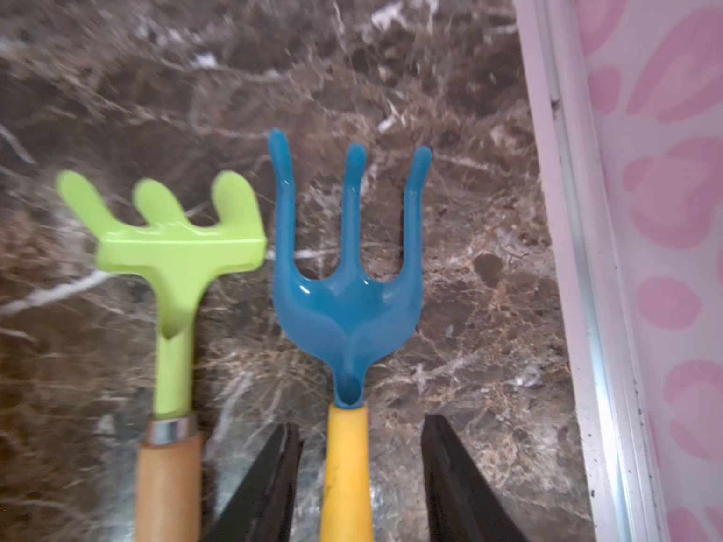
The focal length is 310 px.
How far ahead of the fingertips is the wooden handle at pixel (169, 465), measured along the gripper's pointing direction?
1.4 centimetres
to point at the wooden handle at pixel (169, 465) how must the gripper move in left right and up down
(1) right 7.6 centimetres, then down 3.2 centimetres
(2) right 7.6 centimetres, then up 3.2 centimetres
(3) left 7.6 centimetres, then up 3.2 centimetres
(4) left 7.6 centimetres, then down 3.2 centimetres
(4)
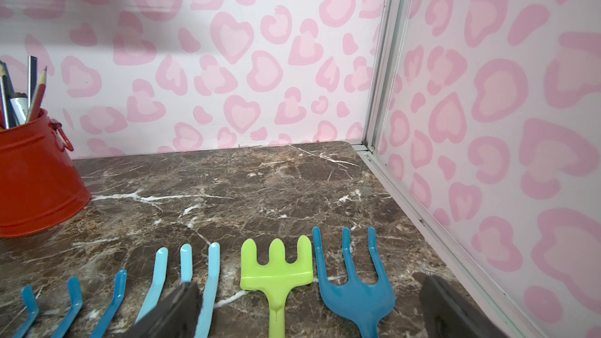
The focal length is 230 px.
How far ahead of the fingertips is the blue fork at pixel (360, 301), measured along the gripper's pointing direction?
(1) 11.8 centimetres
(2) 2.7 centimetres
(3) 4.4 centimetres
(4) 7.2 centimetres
(4)
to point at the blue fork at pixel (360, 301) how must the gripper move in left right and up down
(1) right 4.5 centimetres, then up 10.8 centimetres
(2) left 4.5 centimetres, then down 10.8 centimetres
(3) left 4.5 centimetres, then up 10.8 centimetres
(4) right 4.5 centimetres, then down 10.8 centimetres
(4)
